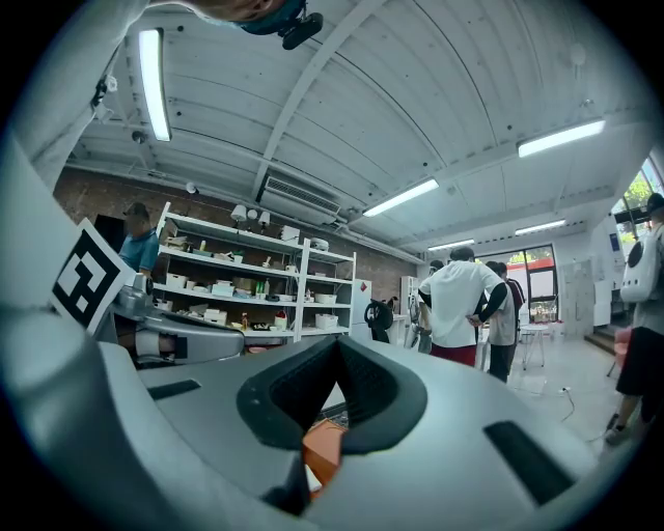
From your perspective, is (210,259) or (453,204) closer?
(210,259)

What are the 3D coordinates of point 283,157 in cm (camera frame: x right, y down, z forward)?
(-73.5, -138.6, 183.0)

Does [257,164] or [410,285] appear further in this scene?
[410,285]

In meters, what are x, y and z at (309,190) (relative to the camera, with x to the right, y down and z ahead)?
(-0.467, -1.142, 2.432)

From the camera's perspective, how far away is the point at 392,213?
9.849 ft

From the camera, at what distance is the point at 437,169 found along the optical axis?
5.715 ft

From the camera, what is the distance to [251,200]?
2.430 meters

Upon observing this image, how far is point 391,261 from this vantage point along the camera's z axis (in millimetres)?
4532

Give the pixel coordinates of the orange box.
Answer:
(324, 449)

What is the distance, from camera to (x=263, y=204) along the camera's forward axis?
8.143ft

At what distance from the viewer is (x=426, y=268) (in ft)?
16.180

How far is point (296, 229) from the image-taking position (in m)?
2.320

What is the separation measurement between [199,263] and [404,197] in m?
3.078

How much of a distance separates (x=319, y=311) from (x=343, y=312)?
0.493 meters

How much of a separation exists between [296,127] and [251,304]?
2.517m

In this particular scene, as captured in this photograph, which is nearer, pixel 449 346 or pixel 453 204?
pixel 449 346

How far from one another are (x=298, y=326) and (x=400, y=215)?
9.238 feet

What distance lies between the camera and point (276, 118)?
1265 mm
